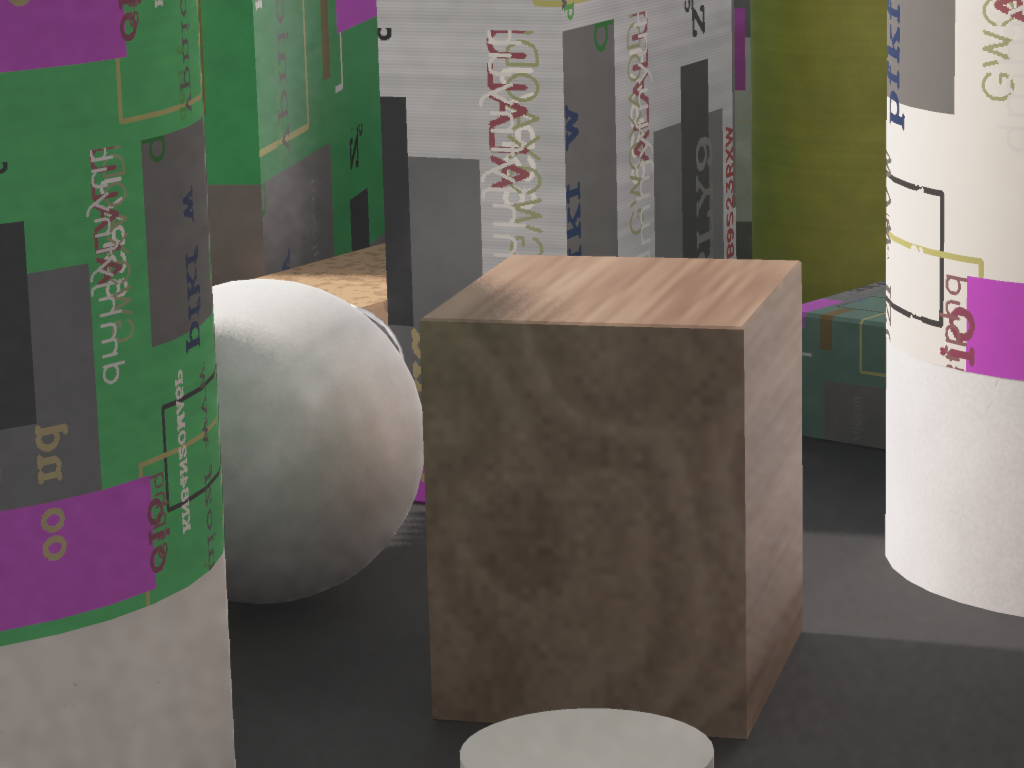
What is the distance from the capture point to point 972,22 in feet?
1.478

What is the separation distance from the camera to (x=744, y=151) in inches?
28.93

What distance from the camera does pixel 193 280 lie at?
35.3cm

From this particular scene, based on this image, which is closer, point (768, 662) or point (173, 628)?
point (173, 628)

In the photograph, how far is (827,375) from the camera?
579 mm

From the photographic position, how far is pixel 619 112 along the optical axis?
1.760ft

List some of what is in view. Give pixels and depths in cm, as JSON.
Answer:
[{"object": "bulb", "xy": [309, 438], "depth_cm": 45.5}]

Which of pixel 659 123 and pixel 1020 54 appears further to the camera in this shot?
pixel 659 123

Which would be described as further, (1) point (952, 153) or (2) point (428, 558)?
(1) point (952, 153)

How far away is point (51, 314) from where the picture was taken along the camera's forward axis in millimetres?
330

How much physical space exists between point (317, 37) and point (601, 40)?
13.1 cm

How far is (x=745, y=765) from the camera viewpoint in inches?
15.77

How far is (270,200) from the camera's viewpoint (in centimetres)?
60.1

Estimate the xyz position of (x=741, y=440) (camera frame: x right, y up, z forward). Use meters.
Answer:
(0.033, -0.008, 0.400)

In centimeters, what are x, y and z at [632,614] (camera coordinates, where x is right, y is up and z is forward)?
(1.8, -3.4, 41.0)

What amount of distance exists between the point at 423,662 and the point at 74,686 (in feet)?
0.383

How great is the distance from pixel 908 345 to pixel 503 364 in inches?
3.88

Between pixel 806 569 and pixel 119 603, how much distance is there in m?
0.181
